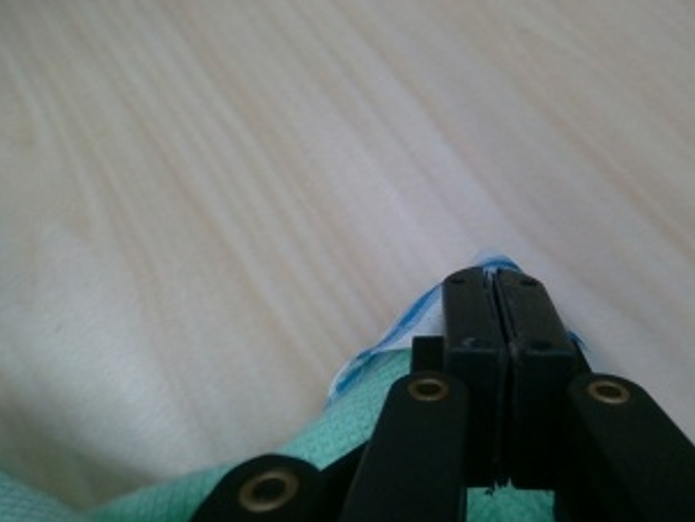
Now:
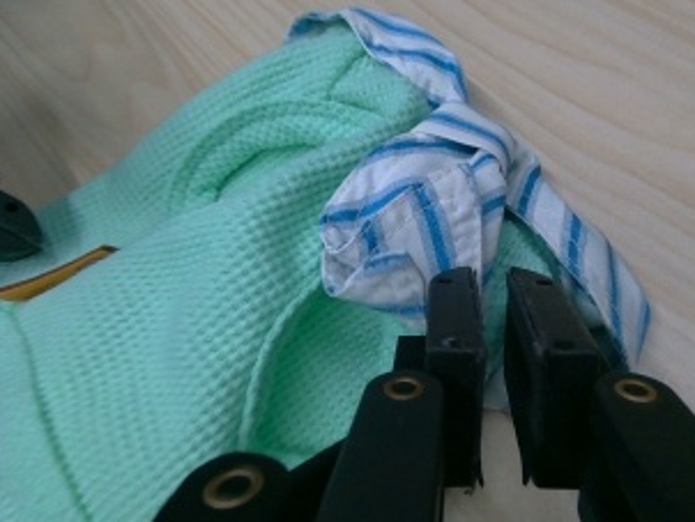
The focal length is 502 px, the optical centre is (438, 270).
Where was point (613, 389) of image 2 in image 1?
on the gripper
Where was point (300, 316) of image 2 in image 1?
out of view
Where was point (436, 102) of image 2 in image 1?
hidden
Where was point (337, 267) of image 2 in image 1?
out of view
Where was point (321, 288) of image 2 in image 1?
out of view
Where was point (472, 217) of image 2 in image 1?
out of view
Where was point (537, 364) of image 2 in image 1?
on the gripper
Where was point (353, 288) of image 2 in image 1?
out of view
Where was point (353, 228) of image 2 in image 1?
out of view
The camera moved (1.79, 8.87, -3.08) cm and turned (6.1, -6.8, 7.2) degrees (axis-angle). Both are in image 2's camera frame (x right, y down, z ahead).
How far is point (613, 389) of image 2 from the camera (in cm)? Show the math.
Same point in image 1: it moves with the camera, so can't triangulate
Depth by eye ≈ 6.8 cm
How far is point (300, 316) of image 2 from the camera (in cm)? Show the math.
Same point in image 1: out of view, so can't triangulate
Depth by eye ≈ 10.3 cm
